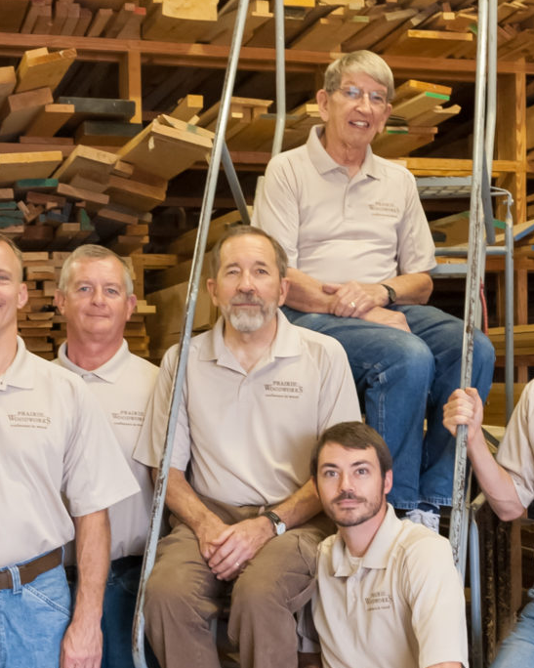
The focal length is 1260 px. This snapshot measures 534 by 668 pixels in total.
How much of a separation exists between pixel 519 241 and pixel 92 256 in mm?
2987

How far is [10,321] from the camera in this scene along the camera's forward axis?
336 cm

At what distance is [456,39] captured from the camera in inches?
237

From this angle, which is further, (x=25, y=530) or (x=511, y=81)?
(x=511, y=81)

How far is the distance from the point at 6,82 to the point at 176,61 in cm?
109

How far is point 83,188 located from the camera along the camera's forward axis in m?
5.12

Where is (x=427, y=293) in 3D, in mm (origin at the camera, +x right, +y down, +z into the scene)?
(521, -131, 4115)

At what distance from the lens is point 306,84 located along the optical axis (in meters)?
6.53

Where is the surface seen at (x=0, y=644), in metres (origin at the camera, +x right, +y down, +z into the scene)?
(-0.69, 0.80, 3.25)

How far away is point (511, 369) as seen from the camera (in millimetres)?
4316

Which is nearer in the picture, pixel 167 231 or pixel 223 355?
pixel 223 355

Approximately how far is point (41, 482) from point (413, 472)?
112 centimetres

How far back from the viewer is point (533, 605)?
3.47m

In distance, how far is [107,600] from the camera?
12.0ft

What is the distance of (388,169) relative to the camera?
414cm

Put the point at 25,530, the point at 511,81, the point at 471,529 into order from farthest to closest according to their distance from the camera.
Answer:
the point at 511,81, the point at 471,529, the point at 25,530

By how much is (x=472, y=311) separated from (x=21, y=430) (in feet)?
4.08

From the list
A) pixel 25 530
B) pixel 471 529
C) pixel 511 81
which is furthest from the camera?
pixel 511 81

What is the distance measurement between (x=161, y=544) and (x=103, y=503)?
7.7 inches

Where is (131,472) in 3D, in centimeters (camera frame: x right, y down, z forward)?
(-38, 39, 353)

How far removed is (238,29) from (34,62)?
1.55 m

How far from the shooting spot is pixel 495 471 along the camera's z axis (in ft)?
11.3

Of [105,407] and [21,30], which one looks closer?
[105,407]
